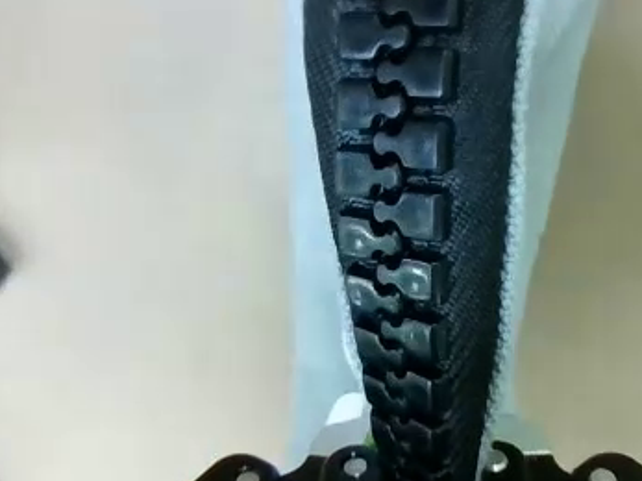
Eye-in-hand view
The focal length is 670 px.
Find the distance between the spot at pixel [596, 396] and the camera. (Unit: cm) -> approximately 22.6 cm
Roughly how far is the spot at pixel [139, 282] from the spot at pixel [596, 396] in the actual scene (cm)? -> approximately 18.1 cm
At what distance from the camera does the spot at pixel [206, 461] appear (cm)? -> approximately 29.8 cm
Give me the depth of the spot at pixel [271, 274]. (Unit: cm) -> approximately 24.6 cm
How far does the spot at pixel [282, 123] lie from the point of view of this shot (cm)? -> approximately 22.1 cm
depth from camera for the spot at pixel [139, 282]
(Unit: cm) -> approximately 26.7 cm
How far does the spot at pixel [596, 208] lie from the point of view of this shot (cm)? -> approximately 20.0 cm
